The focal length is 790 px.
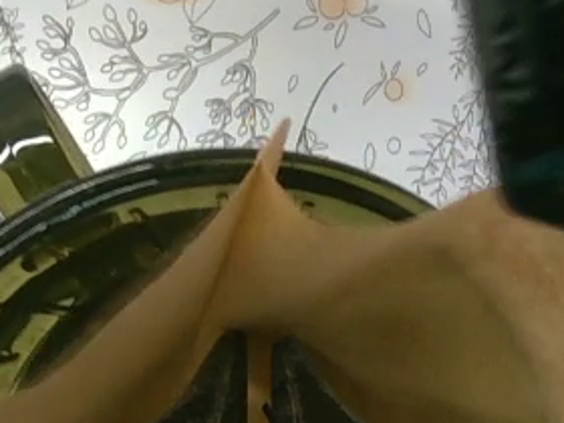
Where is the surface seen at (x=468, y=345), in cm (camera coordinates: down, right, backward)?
(2.0, 2.8, -11.9)

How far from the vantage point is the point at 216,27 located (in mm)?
309

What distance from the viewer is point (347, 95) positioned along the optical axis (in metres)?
0.320

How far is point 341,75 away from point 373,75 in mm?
13

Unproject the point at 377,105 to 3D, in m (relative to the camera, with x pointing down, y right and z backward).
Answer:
(-0.042, 0.039, -0.323)

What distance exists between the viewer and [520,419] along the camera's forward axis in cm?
11.7

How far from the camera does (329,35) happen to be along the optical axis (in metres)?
0.318

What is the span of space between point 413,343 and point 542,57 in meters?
0.085

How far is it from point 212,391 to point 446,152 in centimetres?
23.8

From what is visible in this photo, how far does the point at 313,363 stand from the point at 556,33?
0.102 metres

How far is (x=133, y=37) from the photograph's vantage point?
0.997ft

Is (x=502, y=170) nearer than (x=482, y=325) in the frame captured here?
Yes

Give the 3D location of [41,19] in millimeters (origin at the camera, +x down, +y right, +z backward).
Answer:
(-72, -90, -297)

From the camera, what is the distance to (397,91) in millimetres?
324

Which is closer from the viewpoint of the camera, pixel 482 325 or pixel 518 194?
pixel 518 194

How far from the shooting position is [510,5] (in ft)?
0.143

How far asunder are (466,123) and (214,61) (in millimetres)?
107

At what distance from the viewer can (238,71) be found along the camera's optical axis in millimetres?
312

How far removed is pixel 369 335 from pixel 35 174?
0.059 metres

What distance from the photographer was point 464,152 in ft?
1.086
